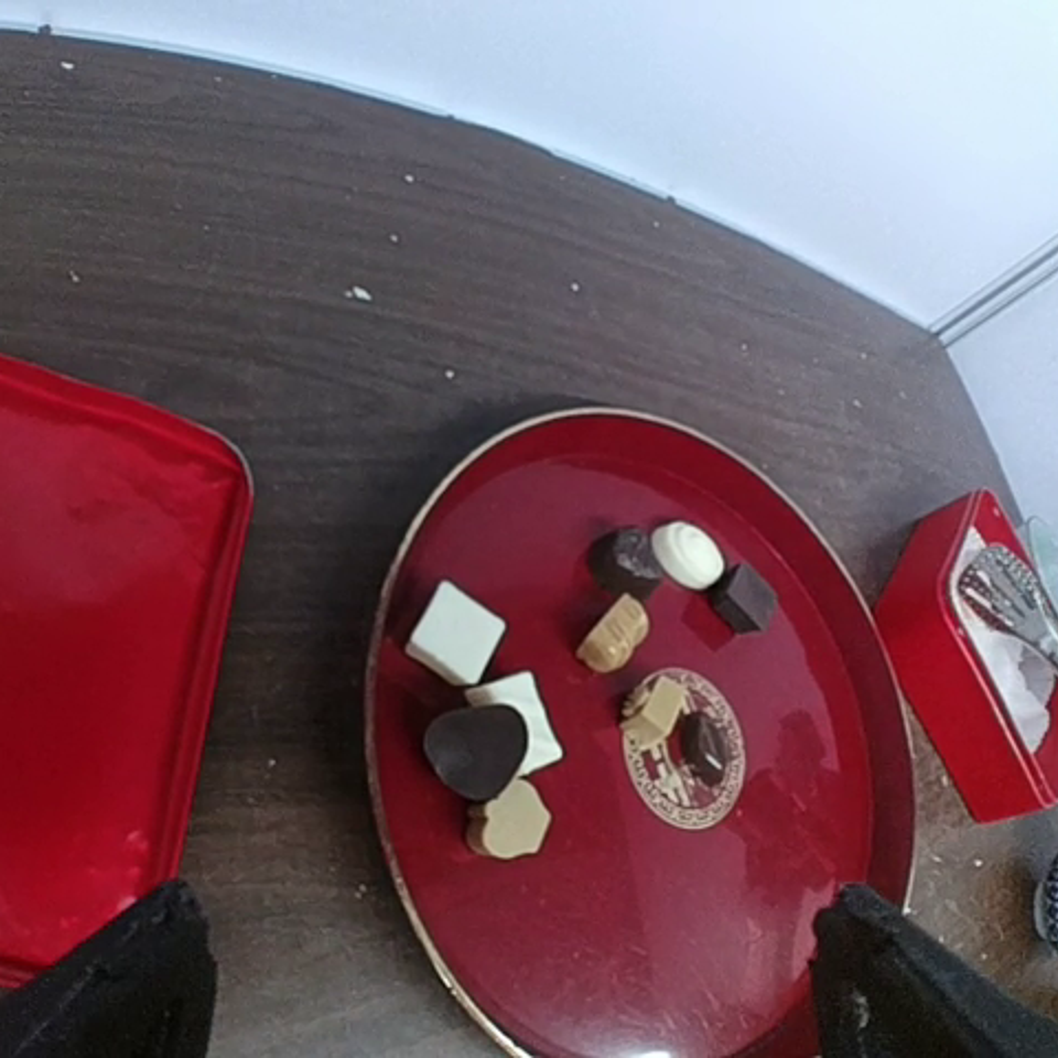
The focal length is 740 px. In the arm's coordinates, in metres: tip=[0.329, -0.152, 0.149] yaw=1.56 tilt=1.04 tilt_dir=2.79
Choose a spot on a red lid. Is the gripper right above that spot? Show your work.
Red lid: at (14, 538)
Going straight down, the gripper lands at: (284, 925)
Gap right in the picture ≈ -0.106 m
Gap up in the picture ≈ 0.101 m
Picture right, in the arm's axes = (cos(yaw), sin(yaw)) = (cos(1.56), sin(1.56)) = (0.011, 1.000)
Picture up, in the arm's axes = (-sin(yaw), cos(yaw)) = (-1.000, 0.011)
Move = gap right × picture right + gap up × picture up = -0.106 × (0.011, 1.000) + 0.101 × (-1.000, 0.011) = (-0.102, -0.105) m
Target = tip + move = (0.329, -0.152) + (-0.102, -0.105) = (0.227, -0.257) m
Distance to move = √((-0.102)² + (-0.105)²) = 0.146 m
Lined up (within 0.02 m)? 0.146 ≥ 0.02, so no
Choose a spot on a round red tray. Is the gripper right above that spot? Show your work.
Round red tray: at (651, 935)
Going straight down, the gripper lands at: (284, 925)
Gap right in the picture ≈ 0.141 m
Gap up in the picture ≈ 0.001 m
Picture right, in the arm's axes = (cos(yaw), sin(yaw)) = (cos(1.56), sin(1.56)) = (0.011, 1.000)
Picture up, in the arm's axes = (-sin(yaw), cos(yaw)) = (-1.000, 0.011)
Move = gap right × picture right + gap up × picture up = 0.141 × (0.011, 1.000) + 0.001 × (-1.000, 0.011) = (0.001, 0.141) m
Target = tip + move = (0.329, -0.152) + (0.001, 0.141) = (0.330, -0.011) m
Distance to move = √(0.001² + 0.141²) = 0.141 m
Lined up (within 0.02 m)? 0.141 ≥ 0.02, so no
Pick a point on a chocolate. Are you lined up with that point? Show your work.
Chocolate: at (474, 748)
Going straight down, the gripper lands at: (284, 925)
Gap right in the picture ≈ 0.051 m
Gap up in the picture ≈ 0.061 m
Picture right, in the arm's axes = (cos(yaw), sin(yaw)) = (cos(1.56), sin(1.56)) = (0.011, 1.000)
Picture up, in the arm's axes = (-sin(yaw), cos(yaw)) = (-1.000, 0.011)
Move = gap right × picture right + gap up × picture up = 0.051 × (0.011, 1.000) + 0.061 × (-1.000, 0.011) = (-0.060, 0.052) m
Target = tip + move = (0.329, -0.152) + (-0.060, 0.052) = (0.269, -0.100) m
Distance to move = √((-0.060)² + 0.052²) = 0.079 m
Lined up (within 0.02 m)? 0.079 ≥ 0.02, so no
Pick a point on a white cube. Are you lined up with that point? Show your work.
White cube: at (455, 638)
Going straight down, the gripper lands at: (284, 925)
Gap right in the picture ≈ 0.043 m
Gap up in the picture ≈ 0.098 m
Picture right, in the arm's axes = (cos(yaw), sin(yaw)) = (cos(1.56), sin(1.56)) = (0.011, 1.000)
Picture up, in the arm's axes = (-sin(yaw), cos(yaw)) = (-1.000, 0.011)
Move = gap right × picture right + gap up × picture up = 0.043 × (0.011, 1.000) + 0.098 × (-1.000, 0.011) = (-0.098, 0.044) m
Target = tip + move = (0.329, -0.152) + (-0.098, 0.044) = (0.231, -0.108) m
Distance to move = √((-0.098)² + 0.044²) = 0.107 m
Lined up (within 0.02 m)? 0.107 ≥ 0.02, so no
